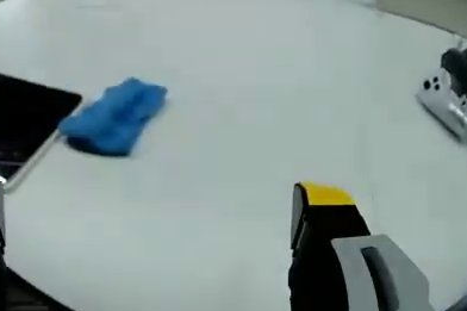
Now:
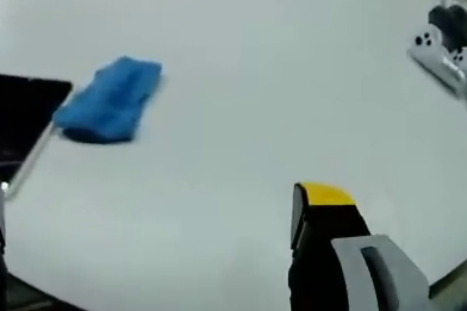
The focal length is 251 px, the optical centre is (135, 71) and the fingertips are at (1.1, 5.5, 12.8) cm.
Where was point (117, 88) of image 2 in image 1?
[122, 106]
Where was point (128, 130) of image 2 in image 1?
[128, 146]
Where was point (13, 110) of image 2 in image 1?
[25, 113]
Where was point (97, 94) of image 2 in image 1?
[102, 110]
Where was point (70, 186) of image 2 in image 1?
[67, 190]
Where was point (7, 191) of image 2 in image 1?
[8, 187]
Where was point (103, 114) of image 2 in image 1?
[106, 129]
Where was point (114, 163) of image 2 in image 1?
[114, 176]
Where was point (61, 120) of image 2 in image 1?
[66, 129]
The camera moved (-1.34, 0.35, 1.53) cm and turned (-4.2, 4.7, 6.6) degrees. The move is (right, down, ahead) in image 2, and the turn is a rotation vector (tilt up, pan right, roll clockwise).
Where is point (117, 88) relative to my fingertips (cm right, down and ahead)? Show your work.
In image 1: (122, 106)
Lens distortion: small
With the camera's turn undone = (122, 106) rotated by (4.2, -4.7, -6.6) degrees = (105, 90)
Parallax in x = 105 − 117 = -12 px
Pixels from centre = 105 − 135 = -30 px
Depth = (focal length × move right − pixels from centre × move ahead) / parallax = (251 × (-1.34) − (-30) × 1.53) / (-12) = (-336.34 − (-45.9)) / (-12) = -290.44 / (-12) = 24.2 cm
Right of the camera = (x − centre x) × depth / focal length = (117 − 135) × 24.2 / 251 = -1.7 cm
Down from the camera = (y − centre y) × depth / focal length = (88 − 71) × 24.2 / 251 = 1.6 cm
Offset = (right, down, depth) − fingertips = (-1.7, 1.6, 24.2) − (1.1, 5.5, 12.8) = (-2.8, -3.9, 11.4) cm
Is that point where the fingertips would close? no
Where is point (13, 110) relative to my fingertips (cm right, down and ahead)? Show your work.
In image 1: (25, 113)
Lens distortion: too large to triangulate
Depth by eye ≈ 27.7 cm
Right of the camera ≈ -14.8 cm
Down from the camera ≈ 4.7 cm
Offset = (right, down, depth) − fingertips = (-14.8, 4.7, 27.7) − (1.1, 5.5, 12.8) = (-15.9, -0.8, 14.9) cm
Is that point where the fingertips would close? no
